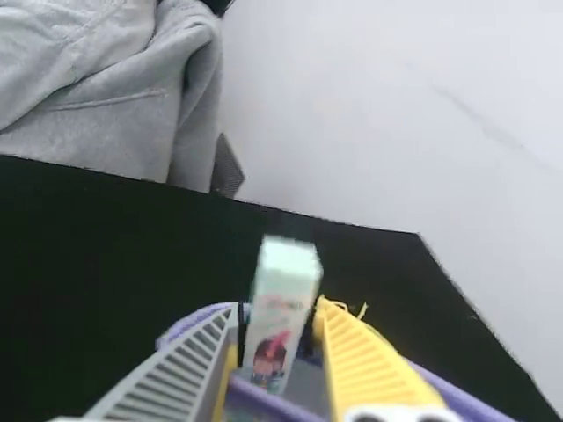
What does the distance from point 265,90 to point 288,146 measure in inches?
6.73

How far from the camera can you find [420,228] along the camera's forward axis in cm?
68.5

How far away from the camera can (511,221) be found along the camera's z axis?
580 mm

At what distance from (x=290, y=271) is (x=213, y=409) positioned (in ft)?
0.13

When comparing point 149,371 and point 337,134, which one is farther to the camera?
point 337,134

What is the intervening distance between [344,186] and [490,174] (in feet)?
0.90

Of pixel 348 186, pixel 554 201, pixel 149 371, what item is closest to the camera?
pixel 149 371

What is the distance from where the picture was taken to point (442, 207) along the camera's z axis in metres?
0.66

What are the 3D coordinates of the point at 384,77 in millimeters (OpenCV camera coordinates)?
(207, -237, 737)

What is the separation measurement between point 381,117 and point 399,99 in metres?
0.04

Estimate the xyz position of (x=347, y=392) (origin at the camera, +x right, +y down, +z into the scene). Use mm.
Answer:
(16, 40, 86)

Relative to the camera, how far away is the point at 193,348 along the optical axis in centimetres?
9.7

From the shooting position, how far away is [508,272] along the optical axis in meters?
0.58

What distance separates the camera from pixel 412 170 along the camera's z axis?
2.297ft

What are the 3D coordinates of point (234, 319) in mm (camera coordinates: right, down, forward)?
(-11, 32, 112)

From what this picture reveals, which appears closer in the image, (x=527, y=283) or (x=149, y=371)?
(x=149, y=371)

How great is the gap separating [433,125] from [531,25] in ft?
0.62

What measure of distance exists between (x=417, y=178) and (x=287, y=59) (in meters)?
0.44

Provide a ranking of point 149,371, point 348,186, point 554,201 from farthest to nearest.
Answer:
point 348,186 > point 554,201 > point 149,371

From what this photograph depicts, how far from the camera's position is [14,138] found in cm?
35.4

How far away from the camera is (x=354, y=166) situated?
0.79 meters

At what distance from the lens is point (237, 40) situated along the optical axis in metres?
1.07
